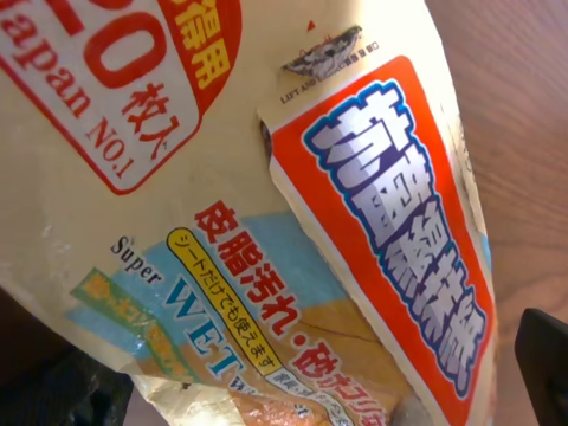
Need to know the nearer one: point (523,39) or point (159,291).
A) point (159,291) B) point (523,39)
-> A
Length of the straight line joining point (159,291) and point (523,39)?
A) 5.2 inches B) 9.5 inches
-> B
So which is further, point (247,155) or point (15,321)?
A) point (247,155) B) point (15,321)
-> B
Report the depth value at point (105,406).
A) 5.2 inches B) 3.5 inches
-> B
Say the depth of point (213,166).
A) 2.6 inches B) 1.3 inches C) 5.6 inches D) 11.7 inches
-> A
Along the viewing direction, how far away is point (208,310)?
A) 13.6 inches B) 8.2 inches C) 4.9 inches D) 3.0 inches
-> D
How far is point (208,310) located from point (105,406)?
A) 0.2 inches B) 0.4 inches C) 0.8 inches D) 1.5 inches
-> D
